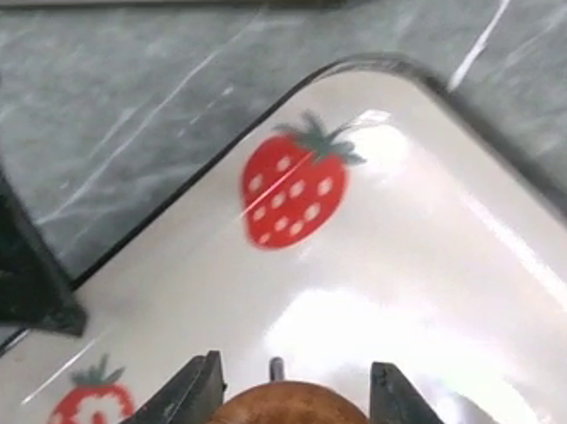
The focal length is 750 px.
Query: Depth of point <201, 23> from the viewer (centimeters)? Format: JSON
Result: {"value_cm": 38.4}
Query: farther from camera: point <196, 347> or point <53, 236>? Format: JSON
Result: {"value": "point <53, 236>"}
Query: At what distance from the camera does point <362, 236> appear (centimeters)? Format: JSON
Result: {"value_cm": 29.9}
